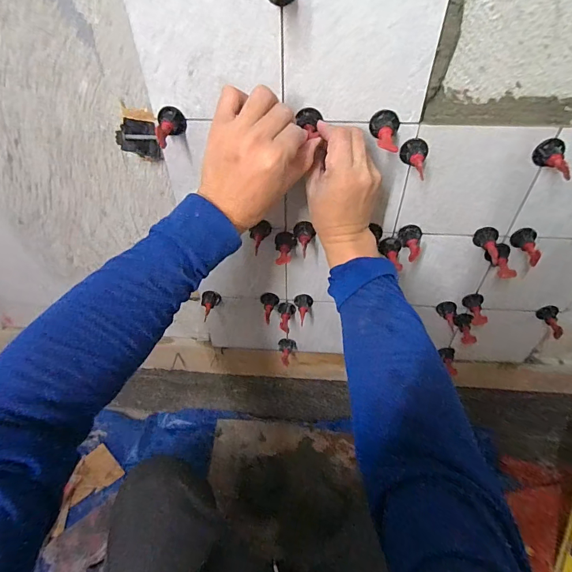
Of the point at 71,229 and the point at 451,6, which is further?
the point at 71,229

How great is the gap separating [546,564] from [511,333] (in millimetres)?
556

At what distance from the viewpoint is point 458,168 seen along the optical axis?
451mm

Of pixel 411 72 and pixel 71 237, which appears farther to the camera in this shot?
pixel 71 237

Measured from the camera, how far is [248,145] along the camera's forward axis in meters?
0.329

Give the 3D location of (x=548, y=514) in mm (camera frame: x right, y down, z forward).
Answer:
(576, 500, 823)

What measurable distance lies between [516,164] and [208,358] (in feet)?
2.032

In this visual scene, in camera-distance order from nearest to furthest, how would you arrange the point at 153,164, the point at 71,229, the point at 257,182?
the point at 257,182 < the point at 153,164 < the point at 71,229

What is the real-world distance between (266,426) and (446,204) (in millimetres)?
748

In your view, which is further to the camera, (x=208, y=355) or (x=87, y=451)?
(x=87, y=451)

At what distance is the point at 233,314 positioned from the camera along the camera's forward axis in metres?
0.683

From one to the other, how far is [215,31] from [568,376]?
85.4cm

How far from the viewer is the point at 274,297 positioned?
2.105 ft

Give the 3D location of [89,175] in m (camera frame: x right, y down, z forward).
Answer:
(-0.272, -0.152, 0.518)

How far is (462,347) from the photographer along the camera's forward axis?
27.65 inches

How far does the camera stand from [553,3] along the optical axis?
0.347m

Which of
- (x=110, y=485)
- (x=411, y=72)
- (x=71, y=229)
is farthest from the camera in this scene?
(x=110, y=485)

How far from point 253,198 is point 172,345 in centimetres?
50.4

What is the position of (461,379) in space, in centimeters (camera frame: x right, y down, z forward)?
(36.0, 19.2, 76.9)

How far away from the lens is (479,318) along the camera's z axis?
58.5 centimetres

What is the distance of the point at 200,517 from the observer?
63.2 centimetres

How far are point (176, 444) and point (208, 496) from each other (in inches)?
14.95

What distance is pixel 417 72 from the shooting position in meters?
0.380
